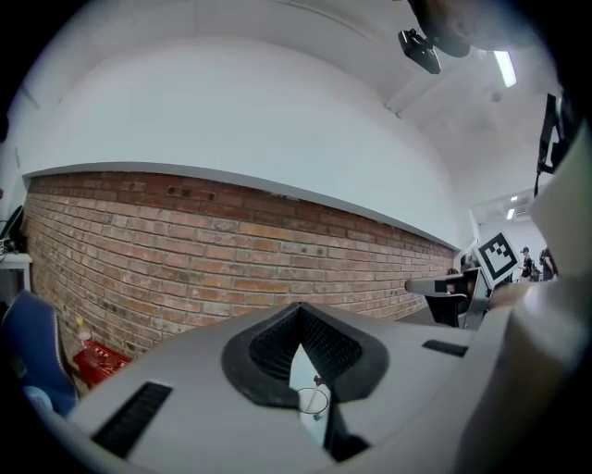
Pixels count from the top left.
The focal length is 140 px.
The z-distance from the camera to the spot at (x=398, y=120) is 102.6 centimetres.
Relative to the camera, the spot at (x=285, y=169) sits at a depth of 50.5 centimetres.
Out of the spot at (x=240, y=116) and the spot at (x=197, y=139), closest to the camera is the spot at (x=197, y=139).
